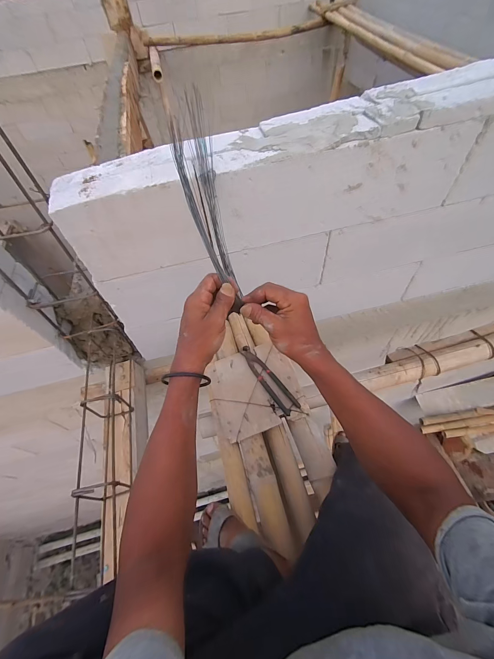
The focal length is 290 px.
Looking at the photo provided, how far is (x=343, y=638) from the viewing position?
0.323 m

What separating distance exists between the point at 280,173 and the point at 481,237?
76.1 cm

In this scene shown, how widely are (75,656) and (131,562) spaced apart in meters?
0.084

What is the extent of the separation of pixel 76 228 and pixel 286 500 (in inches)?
28.77

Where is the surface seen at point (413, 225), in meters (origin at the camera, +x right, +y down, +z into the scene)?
(0.454, -0.285, 0.782)

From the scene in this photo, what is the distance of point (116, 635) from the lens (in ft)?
0.819

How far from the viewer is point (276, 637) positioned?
40.3cm

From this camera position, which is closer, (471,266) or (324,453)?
(324,453)

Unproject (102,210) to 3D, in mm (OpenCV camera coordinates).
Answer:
(-280, -231, 554)

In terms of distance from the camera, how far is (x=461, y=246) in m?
0.930

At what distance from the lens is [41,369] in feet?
3.111

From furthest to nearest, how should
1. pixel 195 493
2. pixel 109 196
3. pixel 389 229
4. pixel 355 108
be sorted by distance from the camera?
pixel 389 229 → pixel 355 108 → pixel 109 196 → pixel 195 493

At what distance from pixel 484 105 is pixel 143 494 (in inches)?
34.92

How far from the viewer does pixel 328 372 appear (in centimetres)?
35.7

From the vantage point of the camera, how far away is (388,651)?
27.0 cm

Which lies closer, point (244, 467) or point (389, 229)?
point (244, 467)

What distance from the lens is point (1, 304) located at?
69.4 centimetres

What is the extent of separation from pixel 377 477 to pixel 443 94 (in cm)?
72.5

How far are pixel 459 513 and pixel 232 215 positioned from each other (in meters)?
0.607

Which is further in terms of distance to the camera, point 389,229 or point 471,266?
point 471,266

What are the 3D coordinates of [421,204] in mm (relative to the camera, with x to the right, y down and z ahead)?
(443, -319, 726)

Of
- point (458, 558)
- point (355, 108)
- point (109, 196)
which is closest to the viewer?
point (458, 558)

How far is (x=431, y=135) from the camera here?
0.587m
